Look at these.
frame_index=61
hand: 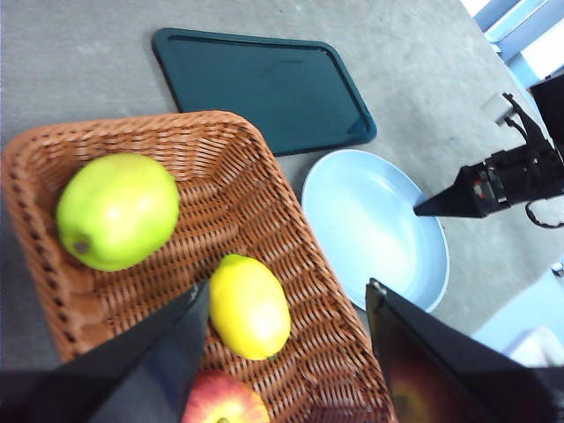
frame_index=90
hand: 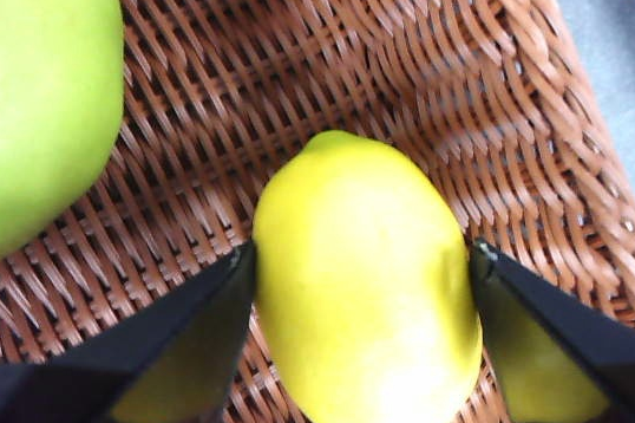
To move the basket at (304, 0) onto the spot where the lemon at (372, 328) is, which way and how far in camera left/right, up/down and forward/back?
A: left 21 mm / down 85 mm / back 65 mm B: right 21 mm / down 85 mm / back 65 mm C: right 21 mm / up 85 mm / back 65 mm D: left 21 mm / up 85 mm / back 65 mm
B

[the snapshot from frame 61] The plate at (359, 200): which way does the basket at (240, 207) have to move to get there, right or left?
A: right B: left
A

